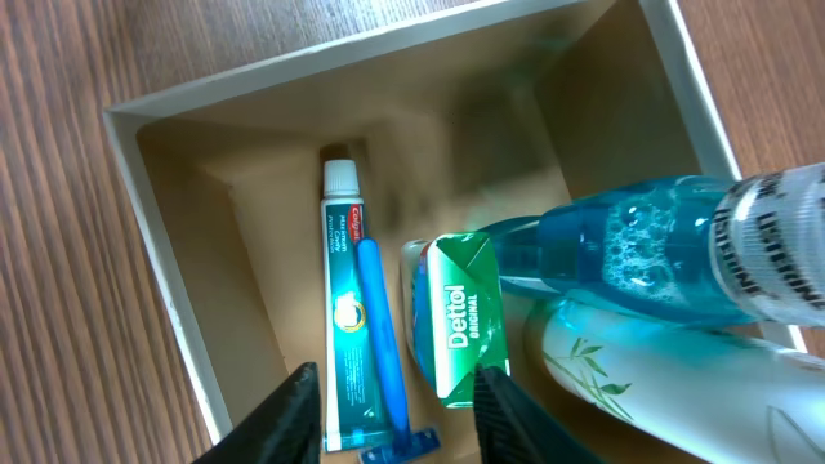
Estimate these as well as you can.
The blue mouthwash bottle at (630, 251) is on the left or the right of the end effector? Right
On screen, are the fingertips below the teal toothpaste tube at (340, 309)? Yes
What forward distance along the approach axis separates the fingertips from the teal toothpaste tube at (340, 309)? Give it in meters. 0.100 metres
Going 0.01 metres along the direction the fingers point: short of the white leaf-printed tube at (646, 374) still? Yes
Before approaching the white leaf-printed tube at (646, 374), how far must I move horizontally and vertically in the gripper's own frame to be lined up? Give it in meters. 0.073 metres to the right and 0.022 metres down
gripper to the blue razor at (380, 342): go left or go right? Left
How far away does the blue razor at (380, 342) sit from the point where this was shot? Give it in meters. 0.207 metres
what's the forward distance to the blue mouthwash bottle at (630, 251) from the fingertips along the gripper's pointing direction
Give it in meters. 0.018 metres
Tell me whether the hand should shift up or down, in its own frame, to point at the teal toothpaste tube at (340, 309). Down
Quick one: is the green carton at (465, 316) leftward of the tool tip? No
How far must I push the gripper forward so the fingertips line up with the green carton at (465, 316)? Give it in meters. 0.041 metres
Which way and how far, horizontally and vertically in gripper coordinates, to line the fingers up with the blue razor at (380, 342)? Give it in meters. 0.014 metres to the left and 0.065 metres down
